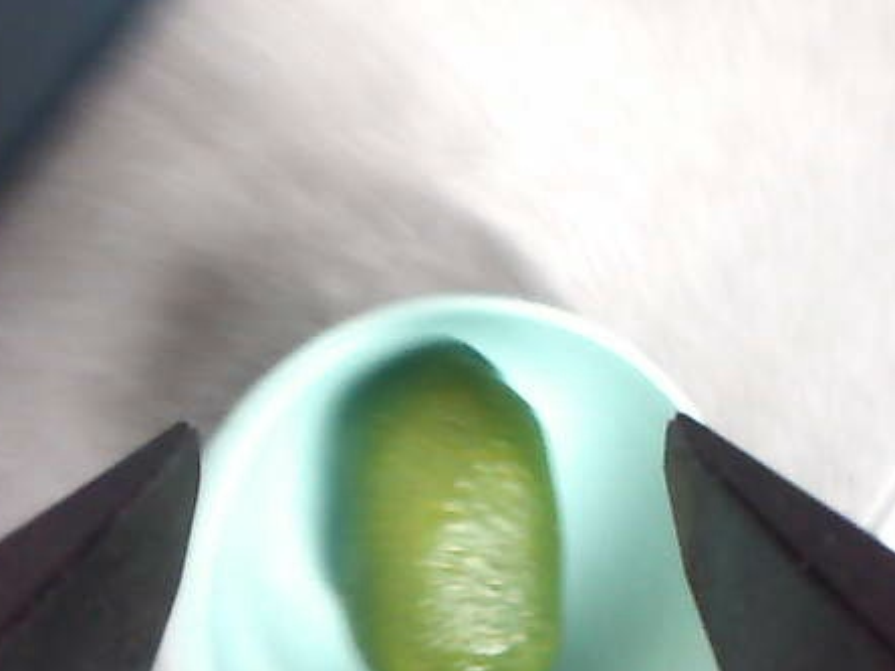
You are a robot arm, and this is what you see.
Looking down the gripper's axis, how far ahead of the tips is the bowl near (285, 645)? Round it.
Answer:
~7 cm
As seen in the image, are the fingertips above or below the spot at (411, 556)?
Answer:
above
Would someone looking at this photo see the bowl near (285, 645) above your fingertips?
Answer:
no
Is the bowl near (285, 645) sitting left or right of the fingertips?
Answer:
left
